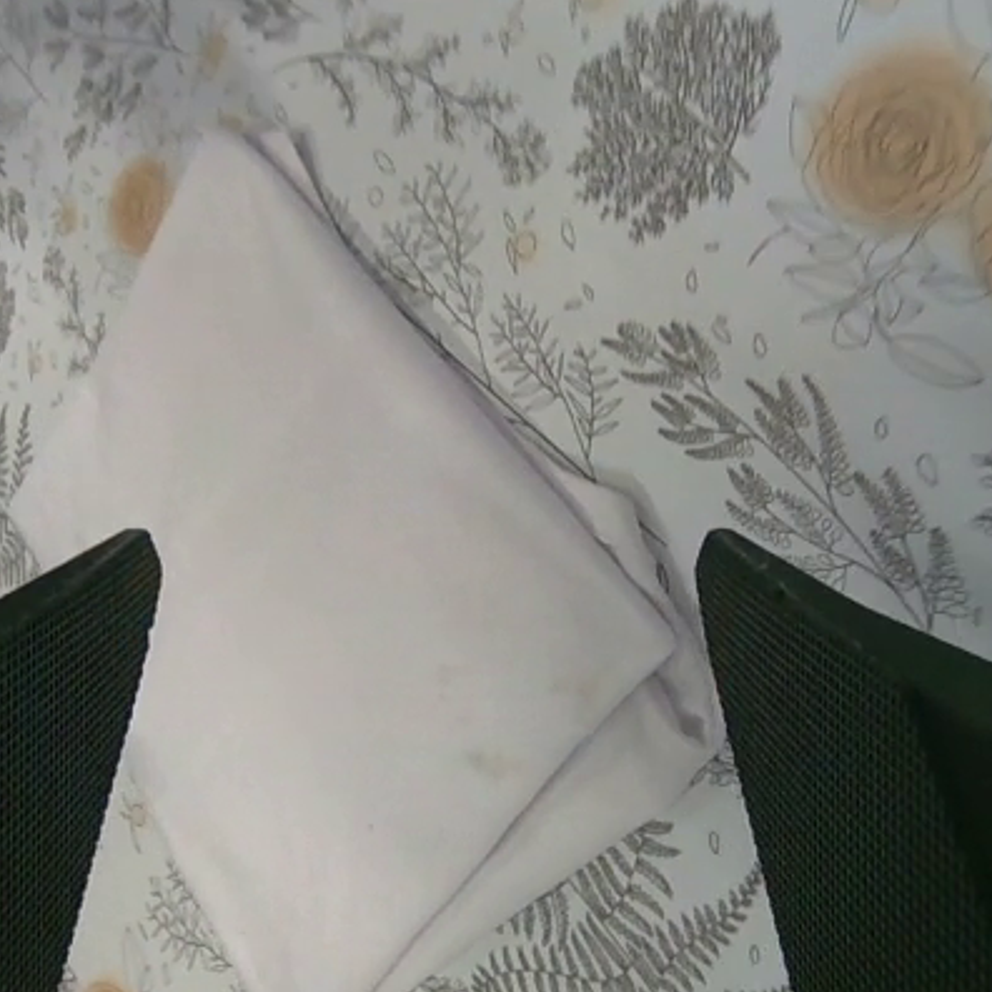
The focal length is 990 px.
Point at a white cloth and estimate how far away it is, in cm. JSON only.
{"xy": [424, 687], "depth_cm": 27.4}
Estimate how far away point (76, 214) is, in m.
0.426
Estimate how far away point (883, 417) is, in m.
0.220
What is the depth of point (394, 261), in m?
0.311
